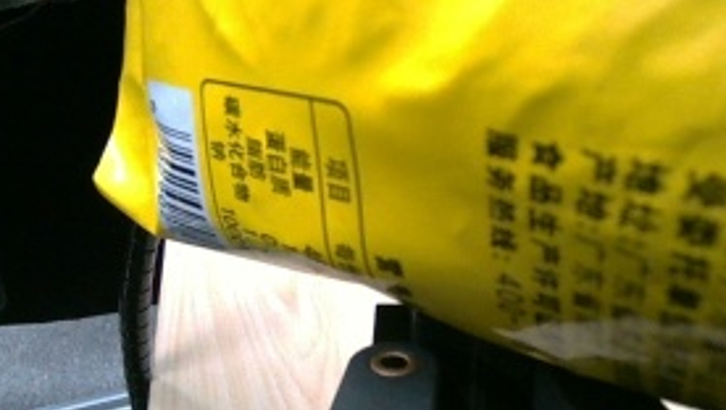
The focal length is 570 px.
Operator: Out of the snack bag located at column 580, row 111 and the point at column 519, row 400, which is closer in?
Robot: the snack bag located at column 580, row 111
Operator: Out of the point at column 380, row 371 and the point at column 161, row 406, which is closer in?
Robot: the point at column 380, row 371
Operator: Give me the range from the camera to the point at column 230, row 161.
Robot: roughly 81 millimetres
Operator: Next, the distance between the point at column 348, row 98 and the snack bag located at column 580, row 111.
Robot: roughly 27 millimetres
Operator: How far do you reckon the point at column 519, row 400 is from the point at column 380, row 371?
Robot: roughly 23 millimetres
Operator: how far away is the point at column 348, row 98 from the camera in this shot
Robot: roughly 68 millimetres
